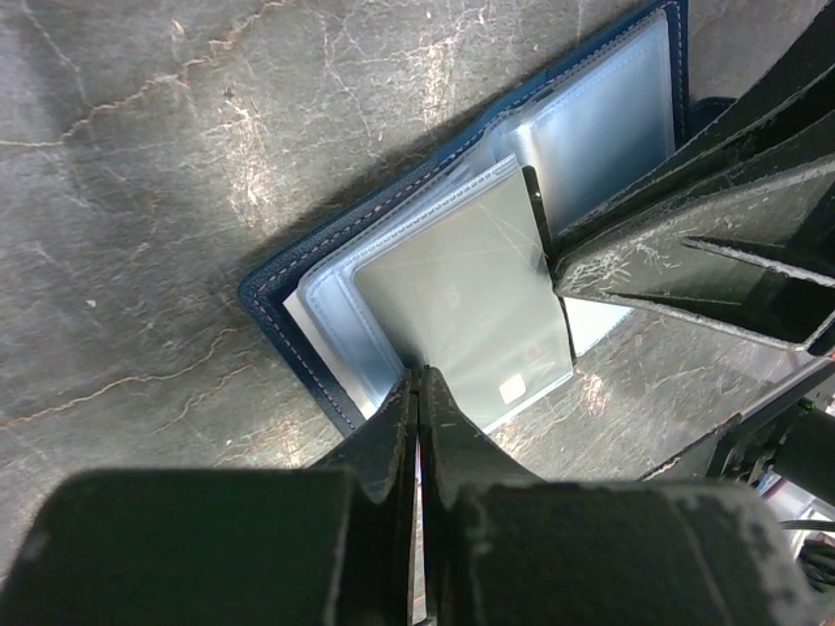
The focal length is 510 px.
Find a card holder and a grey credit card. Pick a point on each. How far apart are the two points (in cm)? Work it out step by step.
Card holder: pixel (497, 136), depth: about 13.3 cm
Grey credit card: pixel (462, 300), depth: about 14.5 cm
Gap across the image: about 4.3 cm
Depth gap = 14.5 - 13.3 = 1.2 cm
Total distance = sqrt(gap across the image^2 + depth gap^2) = sqrt(4.3^2 + 1.2^2) = 4.5 cm
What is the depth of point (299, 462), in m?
0.150
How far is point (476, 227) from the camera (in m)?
0.137
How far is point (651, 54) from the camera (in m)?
0.152
